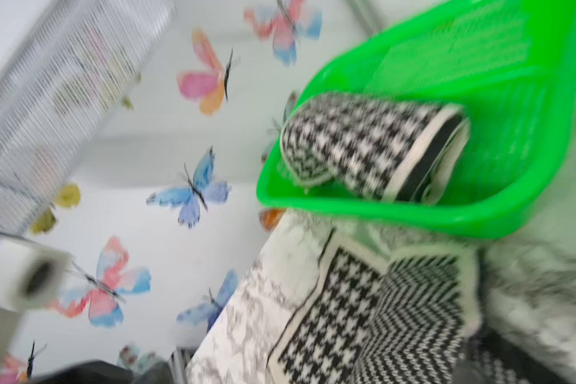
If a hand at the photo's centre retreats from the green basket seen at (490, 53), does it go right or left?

left

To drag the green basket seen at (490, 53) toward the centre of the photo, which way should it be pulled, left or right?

left

